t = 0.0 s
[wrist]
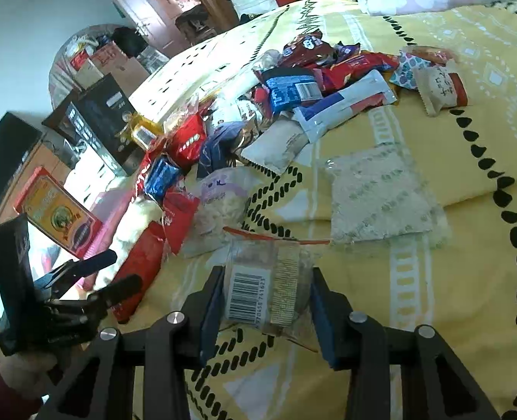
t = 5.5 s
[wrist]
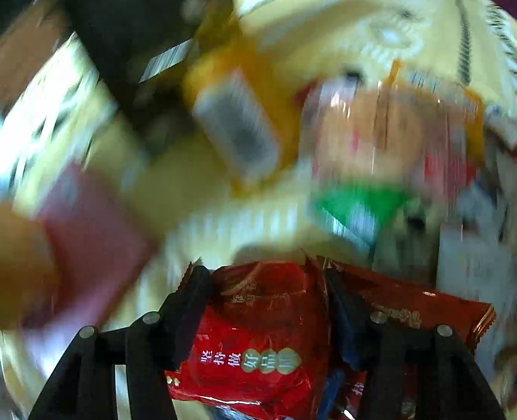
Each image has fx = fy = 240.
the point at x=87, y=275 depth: 12 centimeters.
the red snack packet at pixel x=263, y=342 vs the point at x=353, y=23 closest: The red snack packet at pixel x=263, y=342.
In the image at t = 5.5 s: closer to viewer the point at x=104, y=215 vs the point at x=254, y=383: The point at x=254, y=383.
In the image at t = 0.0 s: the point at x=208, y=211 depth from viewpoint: 19 centimeters.
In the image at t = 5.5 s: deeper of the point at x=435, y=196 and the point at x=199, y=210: The point at x=199, y=210.
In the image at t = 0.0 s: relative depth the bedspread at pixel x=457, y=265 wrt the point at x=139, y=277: -8 centimeters.
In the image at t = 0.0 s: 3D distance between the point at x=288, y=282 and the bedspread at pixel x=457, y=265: 10 centimeters.
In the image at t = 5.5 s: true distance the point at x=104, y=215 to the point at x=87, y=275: 4 centimeters.
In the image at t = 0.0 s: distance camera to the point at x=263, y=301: 10 centimeters.
